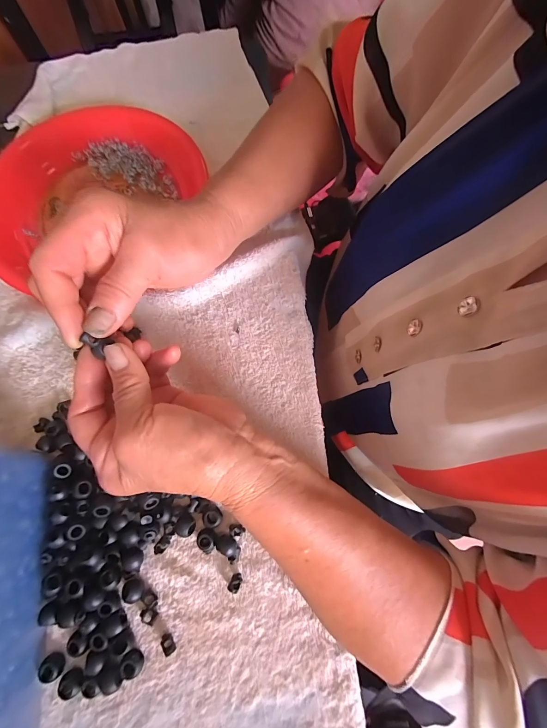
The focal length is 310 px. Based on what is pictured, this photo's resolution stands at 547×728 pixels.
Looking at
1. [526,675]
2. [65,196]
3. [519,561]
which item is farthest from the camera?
[65,196]

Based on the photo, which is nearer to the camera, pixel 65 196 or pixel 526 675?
pixel 526 675

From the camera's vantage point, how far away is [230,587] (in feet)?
0.77

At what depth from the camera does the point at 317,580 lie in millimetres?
188

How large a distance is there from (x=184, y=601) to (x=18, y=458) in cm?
16.2

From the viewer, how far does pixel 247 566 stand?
24.1 centimetres

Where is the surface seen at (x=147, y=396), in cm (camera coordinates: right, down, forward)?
(-7.6, 2.0, 18.9)

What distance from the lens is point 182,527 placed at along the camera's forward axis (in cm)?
24.0

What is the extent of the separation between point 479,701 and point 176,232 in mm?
326

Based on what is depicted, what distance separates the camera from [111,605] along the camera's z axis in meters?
0.23

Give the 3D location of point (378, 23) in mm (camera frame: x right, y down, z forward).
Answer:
(76, -247, 226)

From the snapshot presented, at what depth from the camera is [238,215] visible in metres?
0.24

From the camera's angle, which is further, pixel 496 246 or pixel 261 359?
pixel 261 359

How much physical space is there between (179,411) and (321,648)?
202mm

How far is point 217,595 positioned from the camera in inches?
9.33

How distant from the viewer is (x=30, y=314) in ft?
0.97

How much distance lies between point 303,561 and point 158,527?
12.0 centimetres

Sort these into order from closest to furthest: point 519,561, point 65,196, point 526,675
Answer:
point 526,675 < point 519,561 < point 65,196

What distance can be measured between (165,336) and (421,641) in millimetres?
290

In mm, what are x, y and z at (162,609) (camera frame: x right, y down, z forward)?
(-84, 185, 236)

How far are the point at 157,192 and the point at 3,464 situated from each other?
0.29 metres

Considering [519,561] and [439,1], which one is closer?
[439,1]

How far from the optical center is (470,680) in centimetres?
18.1
